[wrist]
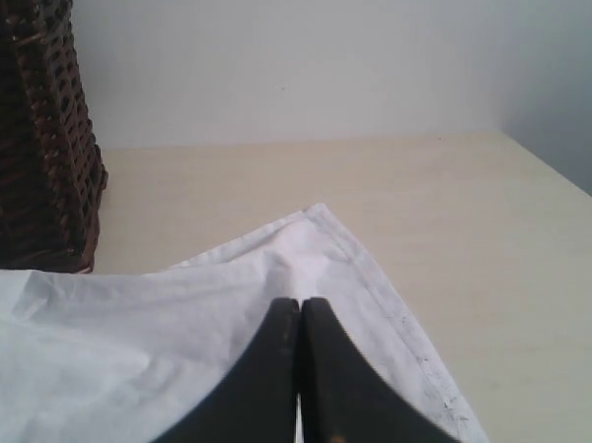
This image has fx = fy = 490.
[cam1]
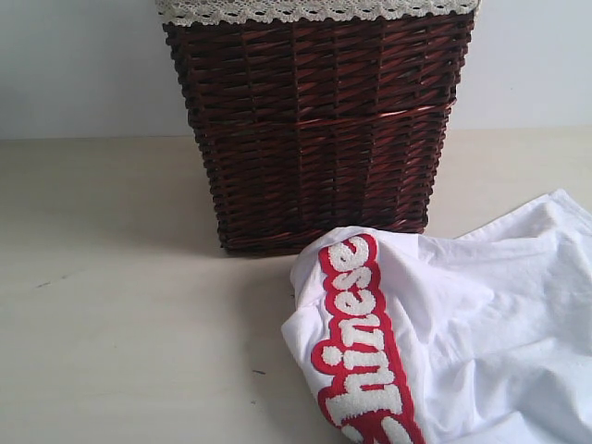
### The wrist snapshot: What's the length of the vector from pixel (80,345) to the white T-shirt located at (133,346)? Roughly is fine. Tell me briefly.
Around 37 mm.

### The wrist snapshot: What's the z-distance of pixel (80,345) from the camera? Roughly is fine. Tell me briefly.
I'd say 362 mm.

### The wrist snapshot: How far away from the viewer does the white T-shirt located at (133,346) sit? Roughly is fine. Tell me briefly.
Estimated at 365 mm.

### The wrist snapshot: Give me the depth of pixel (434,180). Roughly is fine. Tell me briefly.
603 mm or so.

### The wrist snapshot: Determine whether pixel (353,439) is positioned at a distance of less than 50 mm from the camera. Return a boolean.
false

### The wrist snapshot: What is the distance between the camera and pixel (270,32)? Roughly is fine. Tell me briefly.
About 607 mm from the camera.

